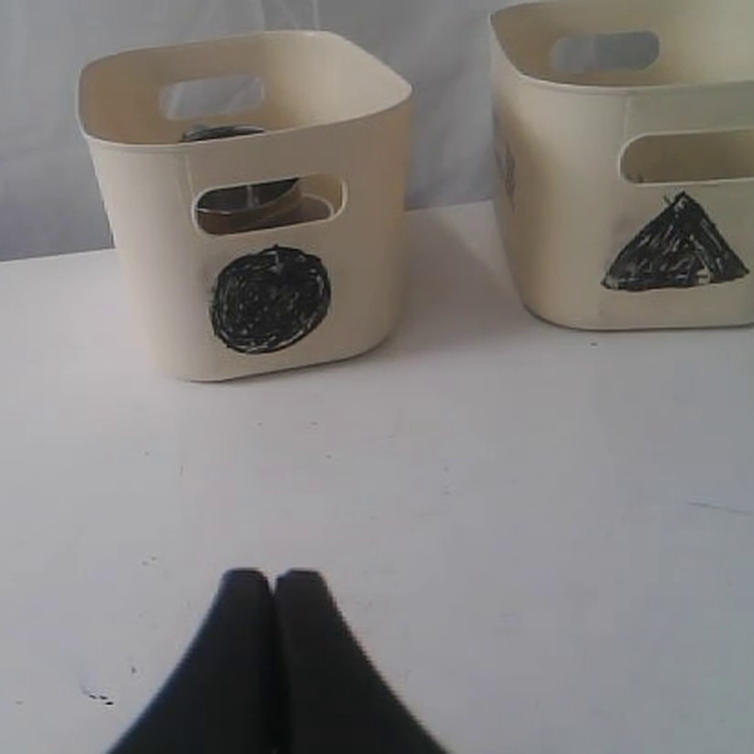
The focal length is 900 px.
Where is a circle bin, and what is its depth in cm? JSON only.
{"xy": [240, 297], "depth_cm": 48.6}
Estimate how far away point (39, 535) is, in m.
0.423
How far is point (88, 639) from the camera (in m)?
0.362
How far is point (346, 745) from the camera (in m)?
0.076
